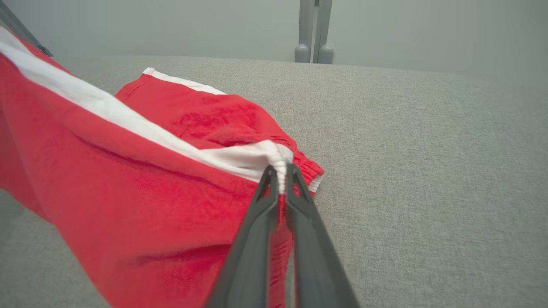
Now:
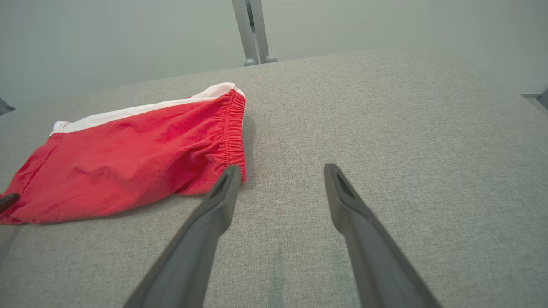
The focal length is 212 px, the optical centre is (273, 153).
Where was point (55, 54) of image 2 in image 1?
out of view
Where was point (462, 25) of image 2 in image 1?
out of view
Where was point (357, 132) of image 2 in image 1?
[457, 219]
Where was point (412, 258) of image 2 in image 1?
out of view
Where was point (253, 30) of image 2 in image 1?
[316, 12]
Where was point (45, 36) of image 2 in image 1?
out of view
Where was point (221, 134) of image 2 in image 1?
moved
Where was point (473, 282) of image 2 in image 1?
out of view
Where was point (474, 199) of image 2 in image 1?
out of view
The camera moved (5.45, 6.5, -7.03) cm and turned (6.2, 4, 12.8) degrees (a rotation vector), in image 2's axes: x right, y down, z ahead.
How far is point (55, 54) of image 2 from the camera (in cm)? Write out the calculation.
Same point in image 1: out of view, so can't triangulate
Depth by eye: about 63.8 cm
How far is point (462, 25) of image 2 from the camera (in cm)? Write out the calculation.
Same point in image 1: out of view, so can't triangulate
Depth by eye: about 59.6 cm
